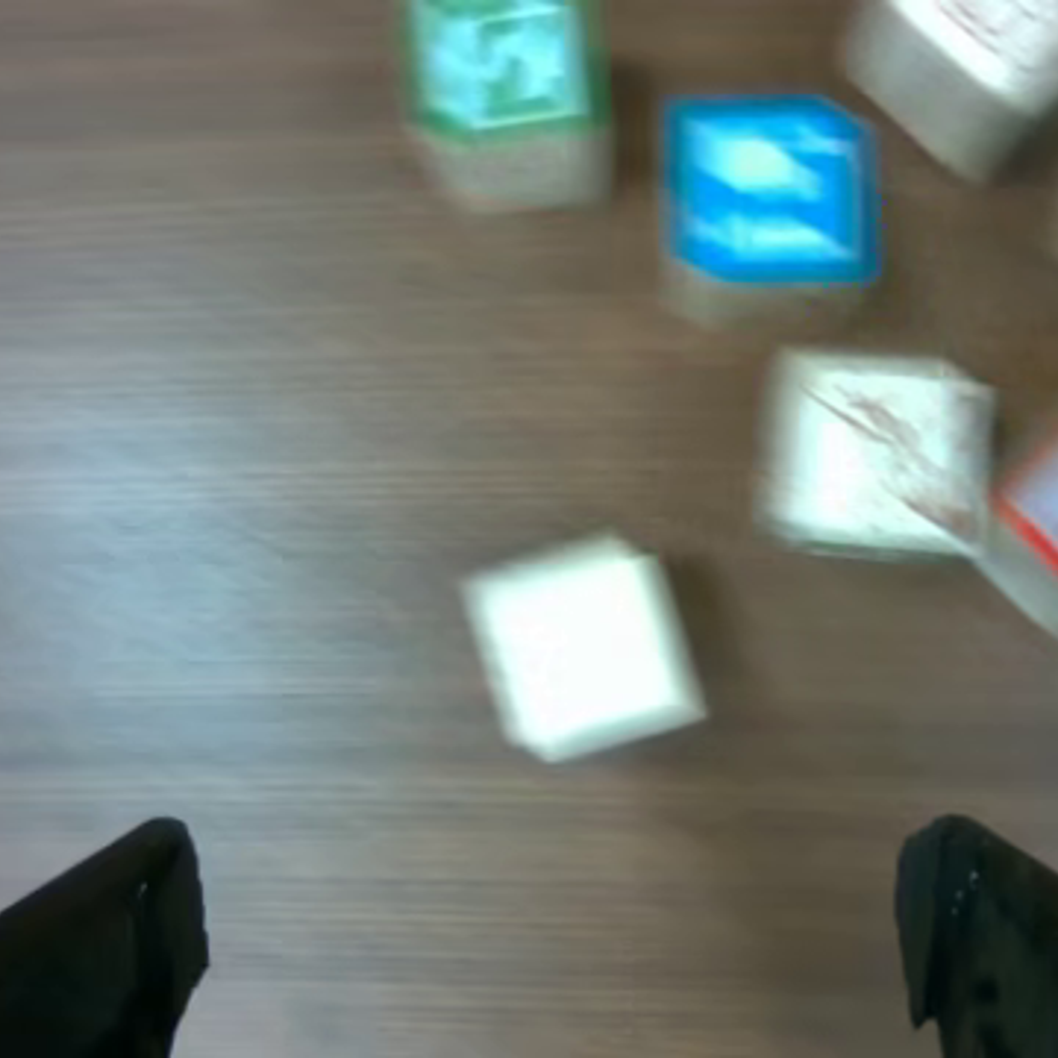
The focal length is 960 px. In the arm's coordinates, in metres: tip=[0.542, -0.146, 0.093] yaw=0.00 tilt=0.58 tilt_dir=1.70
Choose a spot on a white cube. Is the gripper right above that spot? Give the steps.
White cube: at (574, 612)
Spot straight below the gripper: (606, 753)
Gap right in the image ≈ -0.004 m
Gap up in the image ≈ 0.028 m
Image right, in the arm's axes = (cos(yaw), sin(yaw)) = (cos(0.00), sin(0.00)) = (1.000, 0.000)
Image up, in the arm's axes = (-sin(yaw), cos(yaw)) = (0.000, 1.000)
Move = gap right * image right + gap up * image up = -0.004 * (1.000, 0.000) + 0.028 * (0.000, 1.000) = (-0.004, 0.028) m
Target = tip + move = (0.542, -0.146) + (-0.004, 0.028) = (0.538, -0.118) m
Length of the move = sqrt((-0.004)^2 + 0.028^2) = 0.028 m
Lined up (within 0.02 m)? 0.028 >= 0.02, so no
